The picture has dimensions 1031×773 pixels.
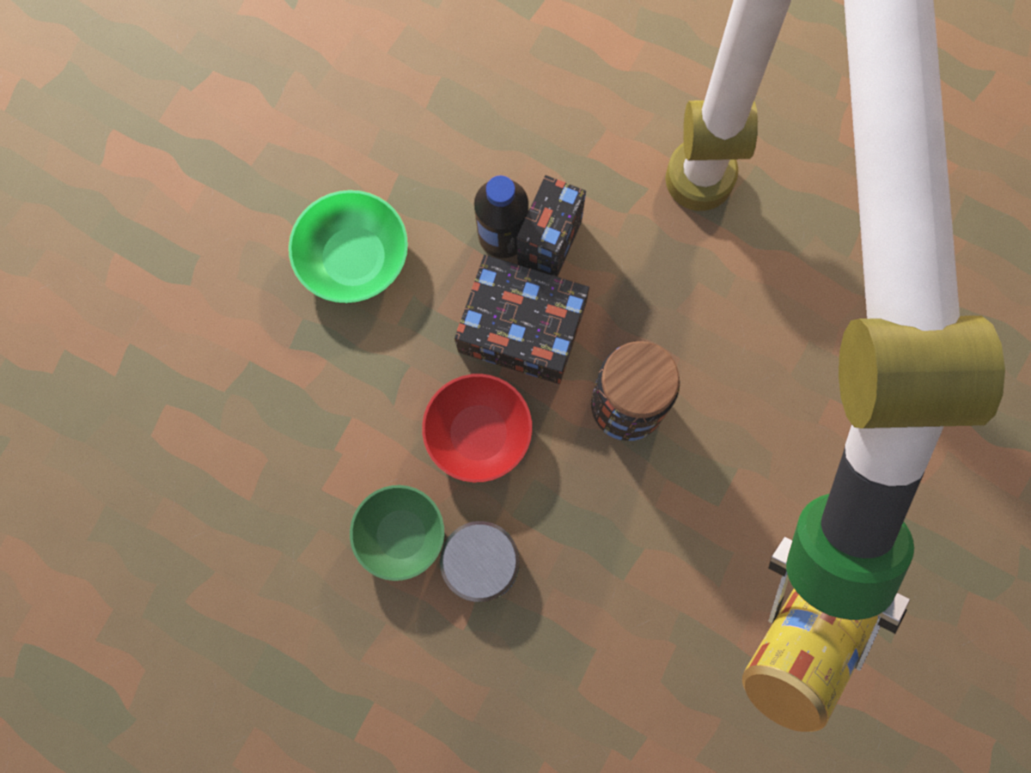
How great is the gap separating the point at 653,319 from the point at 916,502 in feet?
1.165

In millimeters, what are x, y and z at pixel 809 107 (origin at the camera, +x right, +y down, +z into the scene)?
(360, -341, 1167)

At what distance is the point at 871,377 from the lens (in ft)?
1.681

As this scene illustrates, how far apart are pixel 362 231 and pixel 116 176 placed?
12.24 inches

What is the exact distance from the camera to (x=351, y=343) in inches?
43.63

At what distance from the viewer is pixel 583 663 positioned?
40.41 inches

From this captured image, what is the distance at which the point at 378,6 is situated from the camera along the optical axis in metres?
1.205

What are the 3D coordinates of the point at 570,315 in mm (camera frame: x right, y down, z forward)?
(60, -78, 1048)

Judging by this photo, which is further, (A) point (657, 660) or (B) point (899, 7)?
(A) point (657, 660)

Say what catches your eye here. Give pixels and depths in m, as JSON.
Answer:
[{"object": "bowl", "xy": [396, 532], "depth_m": 1.056}, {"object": "box", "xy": [521, 319], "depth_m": 1.048}]

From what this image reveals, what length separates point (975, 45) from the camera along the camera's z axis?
3.881 feet

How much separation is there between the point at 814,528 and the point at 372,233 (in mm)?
677

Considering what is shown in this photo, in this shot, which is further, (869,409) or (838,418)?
(838,418)

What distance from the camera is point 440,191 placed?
1149 millimetres

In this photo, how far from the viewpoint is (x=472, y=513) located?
106.3 cm

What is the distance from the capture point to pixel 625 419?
965 millimetres

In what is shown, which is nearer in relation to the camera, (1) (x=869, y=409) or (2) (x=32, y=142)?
(1) (x=869, y=409)

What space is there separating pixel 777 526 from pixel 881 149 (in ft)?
1.979
